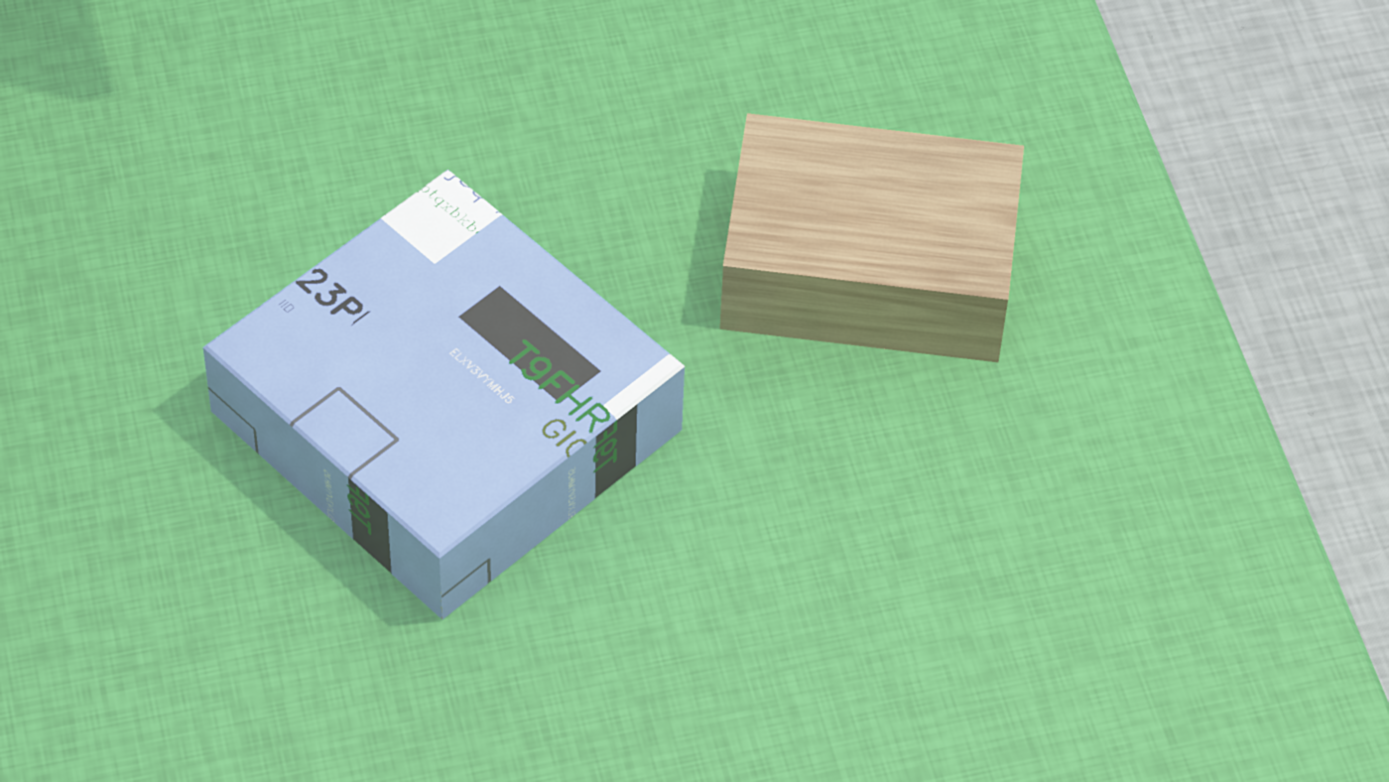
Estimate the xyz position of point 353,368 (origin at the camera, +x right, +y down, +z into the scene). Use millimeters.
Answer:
(-84, -5, 946)

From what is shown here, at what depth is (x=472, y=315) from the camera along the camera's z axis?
956 millimetres

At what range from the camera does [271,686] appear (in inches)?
36.43

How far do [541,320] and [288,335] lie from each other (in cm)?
6.3

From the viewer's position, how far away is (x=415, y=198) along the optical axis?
3.207 feet

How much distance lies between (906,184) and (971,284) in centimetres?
3.6

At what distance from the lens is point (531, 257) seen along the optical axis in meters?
0.97

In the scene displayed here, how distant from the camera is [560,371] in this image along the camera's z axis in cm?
94.7

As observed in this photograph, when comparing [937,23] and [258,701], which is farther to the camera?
[937,23]

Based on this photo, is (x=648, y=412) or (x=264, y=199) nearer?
(x=648, y=412)

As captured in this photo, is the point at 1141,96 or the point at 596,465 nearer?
the point at 596,465

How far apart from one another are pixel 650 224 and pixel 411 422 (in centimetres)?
10.7

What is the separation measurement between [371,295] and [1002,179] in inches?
6.51

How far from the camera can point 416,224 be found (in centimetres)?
97.3

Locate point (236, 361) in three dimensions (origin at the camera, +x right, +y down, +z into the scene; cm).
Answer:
(-11.3, -0.7, 94.6)

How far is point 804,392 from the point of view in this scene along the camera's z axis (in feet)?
3.22

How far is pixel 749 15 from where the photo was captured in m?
1.05
